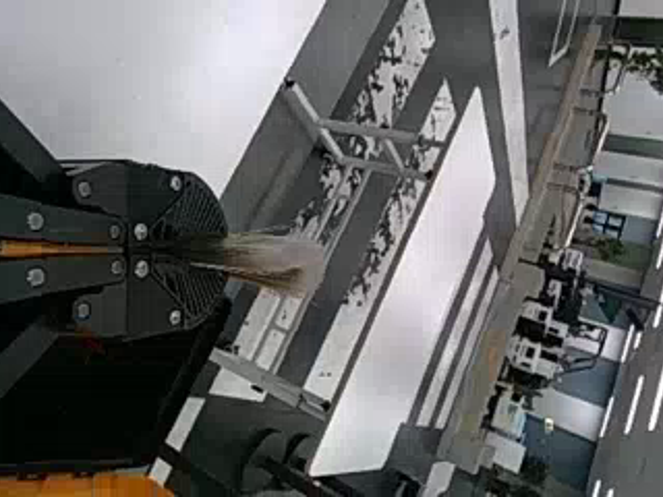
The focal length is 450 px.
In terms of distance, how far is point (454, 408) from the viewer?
597.0 cm

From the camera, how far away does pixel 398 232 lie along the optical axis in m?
2.922

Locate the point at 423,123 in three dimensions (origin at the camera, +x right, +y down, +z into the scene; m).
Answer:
(0.570, -0.773, 2.728)

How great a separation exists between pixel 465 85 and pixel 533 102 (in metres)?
2.339

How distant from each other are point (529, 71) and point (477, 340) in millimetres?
3525

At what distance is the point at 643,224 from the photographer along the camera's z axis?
10.690 meters

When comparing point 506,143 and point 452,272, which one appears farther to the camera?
point 506,143

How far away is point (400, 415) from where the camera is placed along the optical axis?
1.572 m

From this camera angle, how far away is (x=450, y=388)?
5.475m

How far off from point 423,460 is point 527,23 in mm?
4840

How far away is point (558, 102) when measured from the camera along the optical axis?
6.219 meters

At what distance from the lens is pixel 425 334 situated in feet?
5.087

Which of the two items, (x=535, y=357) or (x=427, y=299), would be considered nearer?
(x=427, y=299)

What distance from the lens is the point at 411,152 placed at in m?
2.719

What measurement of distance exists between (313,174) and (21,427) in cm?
169.7

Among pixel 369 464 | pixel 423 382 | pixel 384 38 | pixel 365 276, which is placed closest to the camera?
pixel 369 464

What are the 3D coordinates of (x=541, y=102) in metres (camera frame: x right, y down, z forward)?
(2.569, -1.789, 5.269)

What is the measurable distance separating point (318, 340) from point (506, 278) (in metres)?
4.430

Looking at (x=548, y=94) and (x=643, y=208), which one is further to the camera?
(x=643, y=208)

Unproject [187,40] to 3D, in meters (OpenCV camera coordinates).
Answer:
(-0.160, -0.234, 0.517)

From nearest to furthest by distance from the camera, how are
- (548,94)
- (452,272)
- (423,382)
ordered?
(452,272) < (423,382) < (548,94)

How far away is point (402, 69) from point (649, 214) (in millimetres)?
11246

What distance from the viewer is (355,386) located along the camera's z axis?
1.169 m
